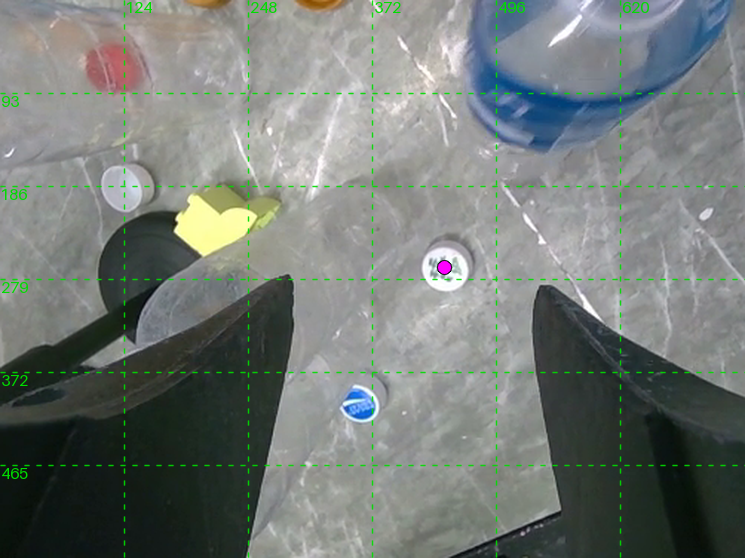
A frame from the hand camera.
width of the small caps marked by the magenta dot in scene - 1.3 inches
